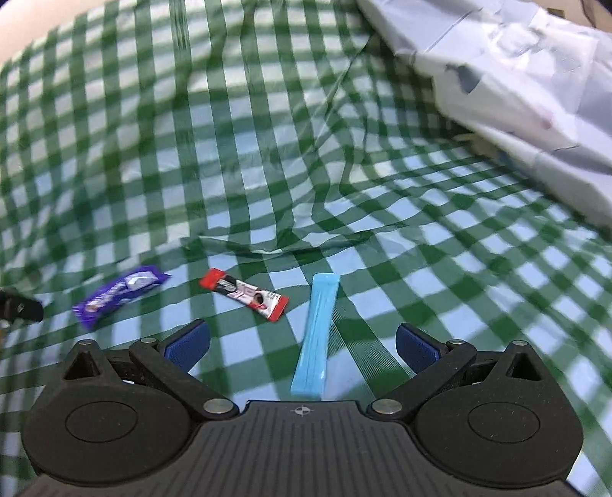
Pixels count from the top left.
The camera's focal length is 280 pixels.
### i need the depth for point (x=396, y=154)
45.1 cm

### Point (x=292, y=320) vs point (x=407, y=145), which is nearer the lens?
point (x=292, y=320)

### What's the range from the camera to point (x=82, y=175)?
31.1 cm

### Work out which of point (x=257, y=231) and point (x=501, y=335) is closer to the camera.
point (x=501, y=335)

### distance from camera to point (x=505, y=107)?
32.8 cm

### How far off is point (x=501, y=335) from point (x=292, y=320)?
17.6 cm

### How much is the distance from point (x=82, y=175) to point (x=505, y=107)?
65.5 cm

